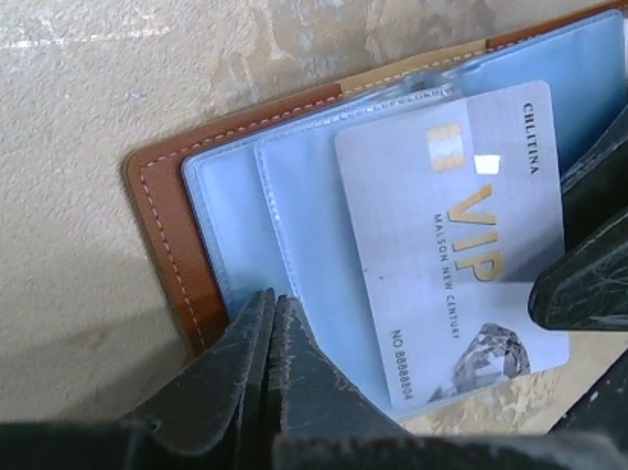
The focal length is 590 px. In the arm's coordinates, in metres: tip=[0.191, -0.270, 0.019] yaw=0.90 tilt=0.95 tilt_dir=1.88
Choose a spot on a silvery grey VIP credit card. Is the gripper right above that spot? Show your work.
Silvery grey VIP credit card: at (464, 236)
Spot straight below the gripper: (250, 299)
Gap right in the picture ≈ 0.040 m
Gap up in the picture ≈ 0.019 m
Picture right, in the arm's axes = (cos(yaw), sin(yaw)) = (cos(0.90), sin(0.90)) = (0.622, 0.783)
Picture up, in the arm's axes = (-sin(yaw), cos(yaw)) = (-0.783, 0.622)
Move = gap right × picture right + gap up × picture up = 0.040 × (0.622, 0.783) + 0.019 × (-0.783, 0.622) = (0.010, 0.043) m
New position = tip + move = (0.191, -0.270) + (0.010, 0.043) = (0.201, -0.227) m
Distance to move = √(0.010² + 0.043²) = 0.044 m
Lined up (within 0.02 m)? 0.044 ≥ 0.02, so no
